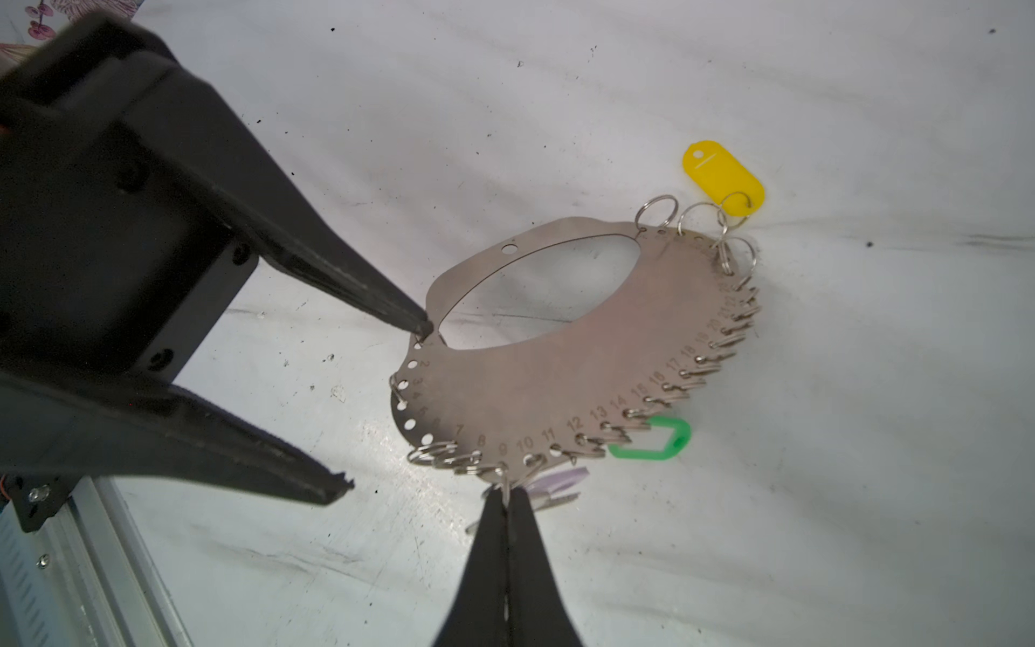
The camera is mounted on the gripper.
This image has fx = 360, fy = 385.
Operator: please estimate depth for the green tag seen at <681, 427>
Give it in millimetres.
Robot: 179 millimetres
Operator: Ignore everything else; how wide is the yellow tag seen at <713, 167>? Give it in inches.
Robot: 0.9 inches
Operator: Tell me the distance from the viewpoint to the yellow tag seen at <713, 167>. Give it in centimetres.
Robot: 19.9 centimetres
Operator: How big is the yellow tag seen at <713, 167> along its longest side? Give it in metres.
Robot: 0.048 metres
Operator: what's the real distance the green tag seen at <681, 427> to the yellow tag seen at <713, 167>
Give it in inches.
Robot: 5.2 inches
